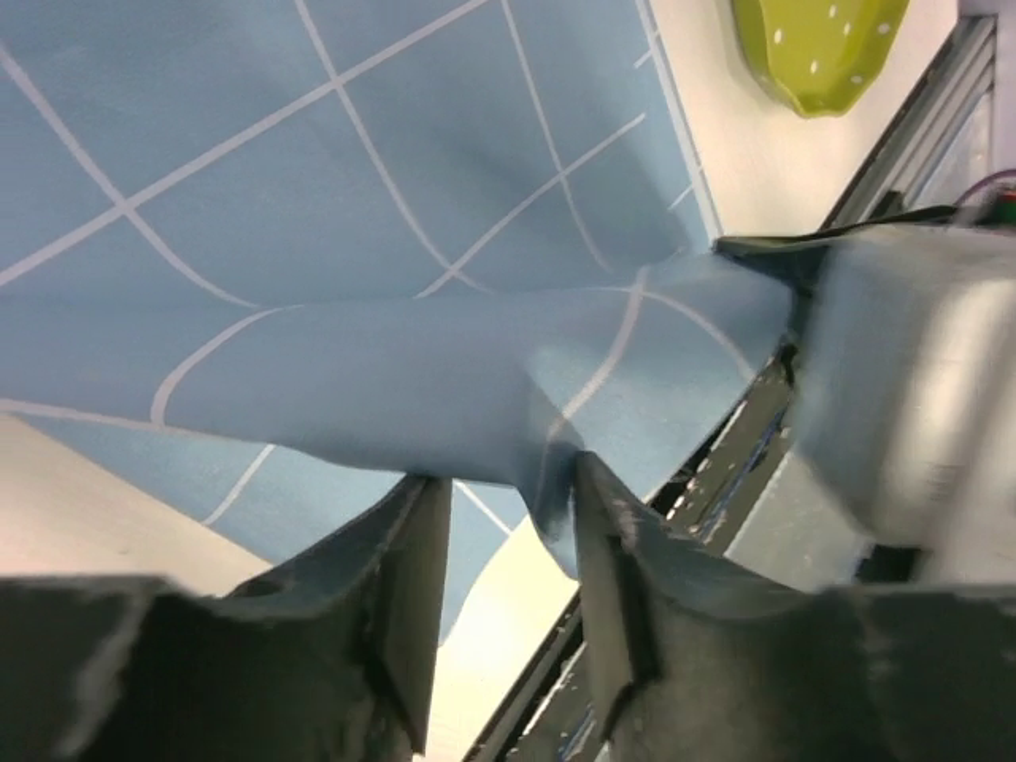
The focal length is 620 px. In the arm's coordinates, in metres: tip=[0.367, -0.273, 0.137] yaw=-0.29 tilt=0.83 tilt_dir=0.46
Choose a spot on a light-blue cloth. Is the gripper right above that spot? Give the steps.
Light-blue cloth: pixel (383, 238)
Spot straight below the gripper: (507, 459)
Gap right in the picture ~ 0.034 m, after correcting for the viewing angle (in raw pixels, the point is left of the landing spot)
Gap up in the picture ~ 0.037 m
Picture right, in the arm's axes = (cos(yaw), sin(yaw)) = (cos(-0.29), sin(-0.29)) = (0.958, -0.286)
Picture up, in the arm's axes = (-sin(yaw), cos(yaw)) = (0.286, 0.958)
Move = gap right * picture right + gap up * picture up = 0.034 * (0.958, -0.286) + 0.037 * (0.286, 0.958) = (0.043, 0.026) m
New position = tip + move = (0.367, -0.273) + (0.043, 0.026) = (0.410, -0.247) m
Length of the move = sqrt(0.043**2 + 0.026**2) = 0.050 m
Lined up (within 0.02 m)? 0.050 >= 0.02, so no
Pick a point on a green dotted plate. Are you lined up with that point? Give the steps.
Green dotted plate: pixel (816, 54)
Spot straight below the gripper: (507, 459)
Gap right in the picture ~ 0.343 m
Gap up in the picture ~ 0.128 m
Picture right, in the arm's axes = (cos(yaw), sin(yaw)) = (cos(-0.29), sin(-0.29)) = (0.958, -0.286)
Picture up, in the arm's axes = (-sin(yaw), cos(yaw)) = (0.286, 0.958)
Move = gap right * picture right + gap up * picture up = 0.343 * (0.958, -0.286) + 0.128 * (0.286, 0.958) = (0.365, 0.025) m
New position = tip + move = (0.367, -0.273) + (0.365, 0.025) = (0.732, -0.248) m
Length of the move = sqrt(0.365**2 + 0.025**2) = 0.366 m
Lined up (within 0.02 m)? 0.366 >= 0.02, so no
